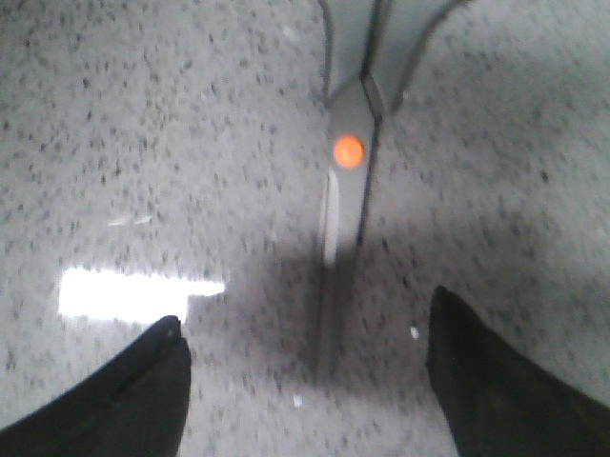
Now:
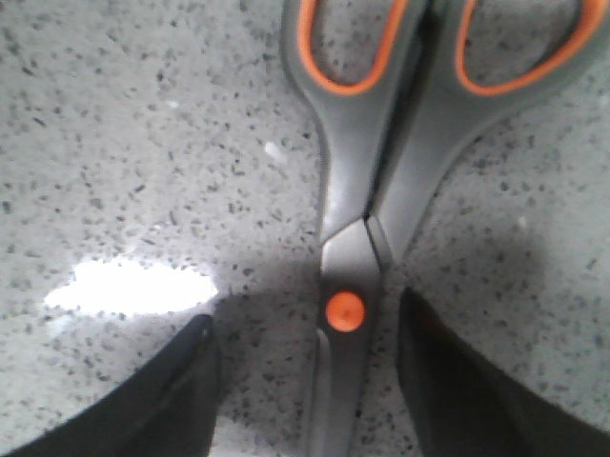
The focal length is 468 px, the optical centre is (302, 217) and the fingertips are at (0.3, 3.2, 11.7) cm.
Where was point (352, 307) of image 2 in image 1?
[353, 148]
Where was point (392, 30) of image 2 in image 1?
out of view
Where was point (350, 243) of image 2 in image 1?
[350, 99]
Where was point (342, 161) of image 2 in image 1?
[343, 36]
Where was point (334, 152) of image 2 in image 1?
[336, 31]
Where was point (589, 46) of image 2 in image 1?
out of view
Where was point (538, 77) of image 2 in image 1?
out of view
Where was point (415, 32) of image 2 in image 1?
out of view
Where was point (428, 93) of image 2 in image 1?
out of view
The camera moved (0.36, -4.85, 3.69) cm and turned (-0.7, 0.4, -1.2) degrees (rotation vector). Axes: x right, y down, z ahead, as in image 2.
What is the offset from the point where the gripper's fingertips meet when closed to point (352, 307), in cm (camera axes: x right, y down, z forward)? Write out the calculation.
In image 1: (353, 148)
Lens distortion: small
Corrected for the turn = (353, 148) rotated by (0.7, -0.4, 1.2) degrees = (351, 143)
Disparity in y = 143 − 307 = -164 px
Pixels from centre = 143 − 217 = -74 px
Depth = (focal length × move down − pixels from centre × move ahead) / disparity = (468 × (-4.85) − (-74) × 3.69) / (-164) = (-2269.8 − (-273.06)) / (-164) = -1996.74 / (-164) = 12.2 cm
Right of the camera = (x − centre x) × depth / focal length = (352 − 302) × 12.2 / 468 = 1.3 cm
Down from the camera = (y − centre y) × depth / focal length = (307 − 217) × 12.2 / 468 = 2.3 cm
Offset = (right, down, depth) − fingertips = (1.3, 2.3, 12.2) − (0.3, 3.2, 11.7) = (1.0, -0.9, 0.5) cm
Between the fingers? maybe
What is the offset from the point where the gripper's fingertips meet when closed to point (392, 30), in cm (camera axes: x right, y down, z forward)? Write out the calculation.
In image 1: out of view, so can't triangulate
Depth ≈ 11.5 cm
Right of the camera = (x − centre x) × depth / focal length = (392 − 302) × 11.5 / 468 = 2.2 cm
Down from the camera = (y − centre y) × depth / focal length = (30 − 217) × 11.5 / 468 = -4.6 cm
Offset = (right, down, depth) − fingertips = (2.2, -4.6, 11.5) − (0.3, 3.2, 11.7) = (1.9, -7.8, -0.2) cm
Between the fingers? no
